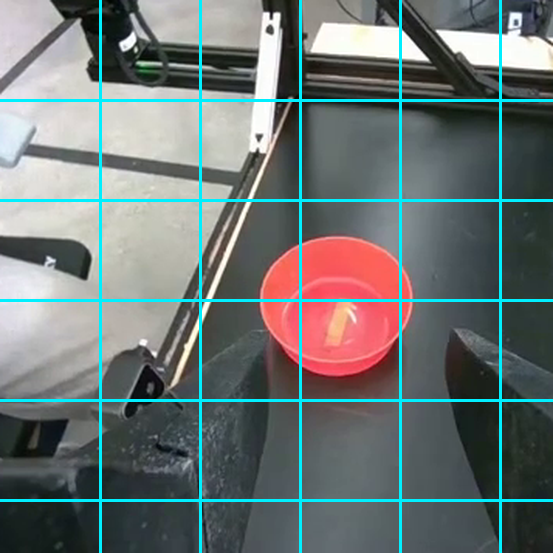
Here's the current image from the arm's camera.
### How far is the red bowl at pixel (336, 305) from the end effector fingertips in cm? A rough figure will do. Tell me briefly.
Approximately 33cm.

